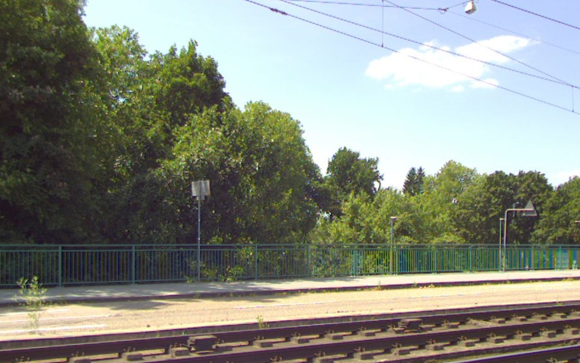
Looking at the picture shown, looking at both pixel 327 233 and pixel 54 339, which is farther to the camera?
pixel 327 233

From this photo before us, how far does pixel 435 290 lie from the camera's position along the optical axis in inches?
702

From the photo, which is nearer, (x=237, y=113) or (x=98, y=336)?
(x=98, y=336)

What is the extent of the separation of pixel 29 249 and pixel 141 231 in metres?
4.49

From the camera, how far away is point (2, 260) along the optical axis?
61.6 ft

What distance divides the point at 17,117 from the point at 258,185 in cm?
919

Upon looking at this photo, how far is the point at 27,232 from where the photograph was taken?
66.8 ft

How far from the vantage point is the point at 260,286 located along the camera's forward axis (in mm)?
18308

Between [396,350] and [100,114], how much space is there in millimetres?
21351

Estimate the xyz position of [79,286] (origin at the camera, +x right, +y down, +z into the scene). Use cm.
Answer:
(-621, 296, 1708)

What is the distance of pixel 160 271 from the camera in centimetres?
2221

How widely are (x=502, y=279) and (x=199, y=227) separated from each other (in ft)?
38.8

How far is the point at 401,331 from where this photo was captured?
27.6 feet

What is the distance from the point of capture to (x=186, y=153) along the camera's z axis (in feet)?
74.0

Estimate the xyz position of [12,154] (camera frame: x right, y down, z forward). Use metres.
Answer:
(-9.85, -0.90, 20.73)

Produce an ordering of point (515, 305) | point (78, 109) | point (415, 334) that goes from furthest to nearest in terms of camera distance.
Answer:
1. point (78, 109)
2. point (515, 305)
3. point (415, 334)

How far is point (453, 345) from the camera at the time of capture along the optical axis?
8350 mm

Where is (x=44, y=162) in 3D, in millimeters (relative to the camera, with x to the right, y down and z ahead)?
(-8234, -601, 19638)

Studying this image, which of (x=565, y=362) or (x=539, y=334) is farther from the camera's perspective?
(x=539, y=334)

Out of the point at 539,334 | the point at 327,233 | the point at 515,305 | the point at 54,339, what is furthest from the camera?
the point at 327,233

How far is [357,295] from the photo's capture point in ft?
52.8

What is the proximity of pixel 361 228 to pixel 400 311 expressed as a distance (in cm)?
4580

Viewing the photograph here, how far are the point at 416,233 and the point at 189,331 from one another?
5194cm
